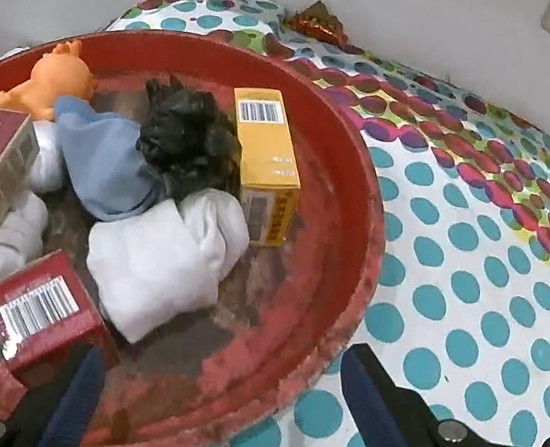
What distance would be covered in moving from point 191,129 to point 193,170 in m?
0.02

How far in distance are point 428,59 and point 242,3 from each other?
21.7cm

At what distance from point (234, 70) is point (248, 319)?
20.8 centimetres

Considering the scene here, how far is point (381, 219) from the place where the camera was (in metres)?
0.22

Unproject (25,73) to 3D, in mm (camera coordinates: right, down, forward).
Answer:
(-207, -129, 279)

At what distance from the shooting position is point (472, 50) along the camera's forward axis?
1.249ft

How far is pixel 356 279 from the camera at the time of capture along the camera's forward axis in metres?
0.19

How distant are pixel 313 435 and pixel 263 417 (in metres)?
0.05

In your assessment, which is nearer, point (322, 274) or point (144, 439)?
point (144, 439)

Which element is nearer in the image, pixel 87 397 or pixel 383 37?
pixel 87 397

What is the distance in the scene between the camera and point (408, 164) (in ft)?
1.01

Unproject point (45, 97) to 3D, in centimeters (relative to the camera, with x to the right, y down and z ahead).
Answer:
(-15.3, -8.6, 23.3)

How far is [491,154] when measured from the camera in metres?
0.35

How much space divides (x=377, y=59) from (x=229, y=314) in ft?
1.14

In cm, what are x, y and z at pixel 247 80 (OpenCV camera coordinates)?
(-2.0, -11.7, 31.7)

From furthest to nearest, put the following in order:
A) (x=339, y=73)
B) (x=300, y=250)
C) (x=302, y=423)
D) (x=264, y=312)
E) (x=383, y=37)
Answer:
(x=383, y=37)
(x=339, y=73)
(x=300, y=250)
(x=264, y=312)
(x=302, y=423)

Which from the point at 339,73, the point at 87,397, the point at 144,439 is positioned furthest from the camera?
the point at 339,73

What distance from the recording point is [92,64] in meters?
0.31

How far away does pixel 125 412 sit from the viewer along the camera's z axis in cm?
16.3

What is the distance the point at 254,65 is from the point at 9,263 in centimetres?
23.1

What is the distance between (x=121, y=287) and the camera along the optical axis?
0.538 feet

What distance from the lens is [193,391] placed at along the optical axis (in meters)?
0.18

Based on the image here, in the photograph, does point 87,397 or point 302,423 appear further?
point 302,423
